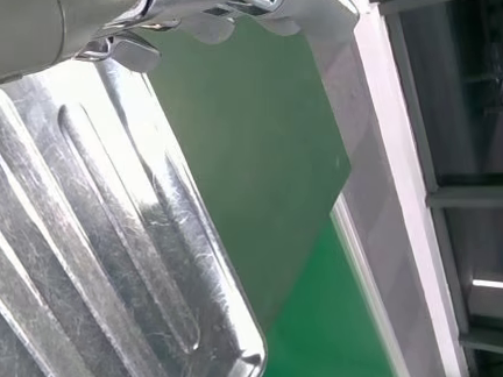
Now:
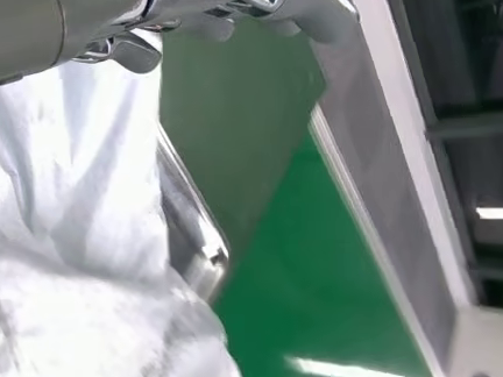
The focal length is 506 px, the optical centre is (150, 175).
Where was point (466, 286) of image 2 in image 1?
[458, 359]
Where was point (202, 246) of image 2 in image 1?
[242, 349]
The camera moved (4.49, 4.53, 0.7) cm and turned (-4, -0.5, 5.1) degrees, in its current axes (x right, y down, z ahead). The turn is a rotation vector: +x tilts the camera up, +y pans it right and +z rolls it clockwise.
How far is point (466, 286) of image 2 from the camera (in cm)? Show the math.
Same point in image 1: (458, 359)
Lens distortion: small
Corrected for the turn = (458, 359) rotated by (4, 0.5, -5.1) degrees = (471, 293)
Parallax in y = 293 − 286 = 7 px, too small to triangulate
Depth by eye ≈ 391.9 cm
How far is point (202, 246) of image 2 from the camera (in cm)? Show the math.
Same point in image 1: (242, 349)
Lens distortion: small
Corrected for the turn = (242, 349) rotated by (4, 0.5, -5.1) degrees = (258, 302)
Parallax in x = 258 − 202 = 56 px
Pixels from centre = 258 − 150 = 108 px
Depth = (focal length × move right − pixels from centre × move ahead) / parallax = (506 × 4.49 − 108 × 0.7) / 56 = (2271.94 − 75.6) / 56 = 2196.34 / 56 = 39.2 cm
